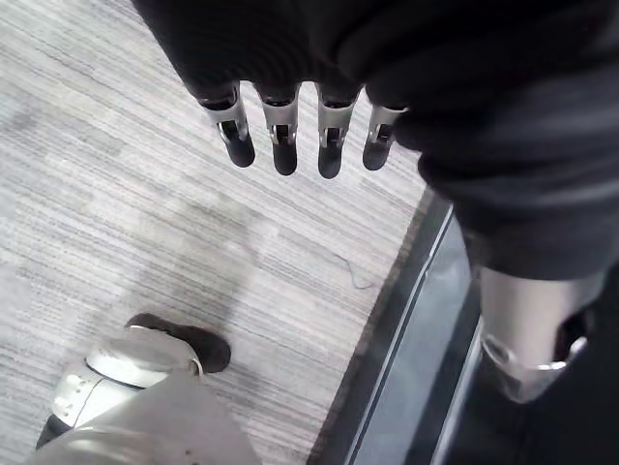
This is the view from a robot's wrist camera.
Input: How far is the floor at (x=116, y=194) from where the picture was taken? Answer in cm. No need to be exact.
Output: Close to 50 centimeters.
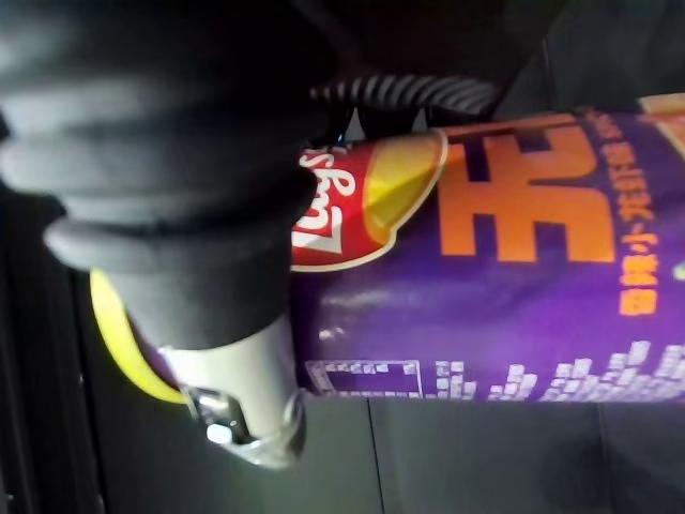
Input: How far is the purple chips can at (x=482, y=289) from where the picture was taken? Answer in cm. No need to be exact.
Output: Close to 7 centimeters.
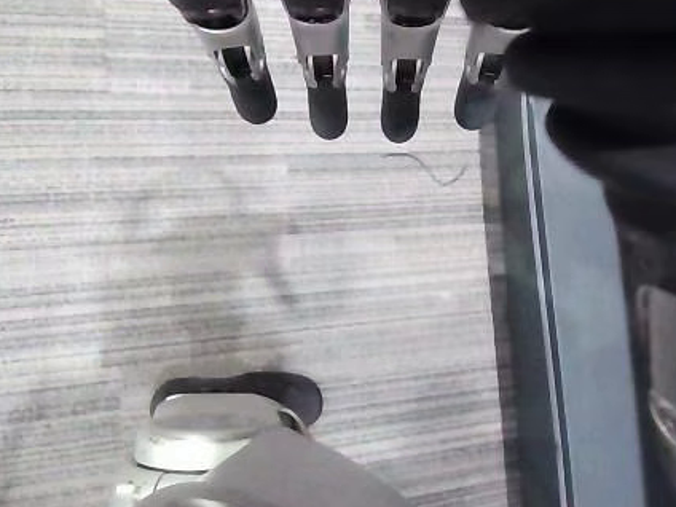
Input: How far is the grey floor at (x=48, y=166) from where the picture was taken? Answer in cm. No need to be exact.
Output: Close to 54 centimeters.
